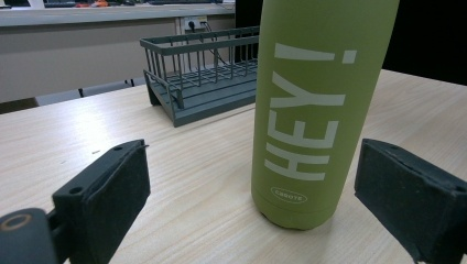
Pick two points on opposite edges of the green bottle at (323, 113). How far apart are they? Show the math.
Real size: about 6.3 cm
Endpoints: (256, 109), (366, 116)
Apparent size = sqrt((366 - 256)^2 + (116 - 109)^2) = 110 px
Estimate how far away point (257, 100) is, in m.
0.152
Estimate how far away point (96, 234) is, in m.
0.064
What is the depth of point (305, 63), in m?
0.115
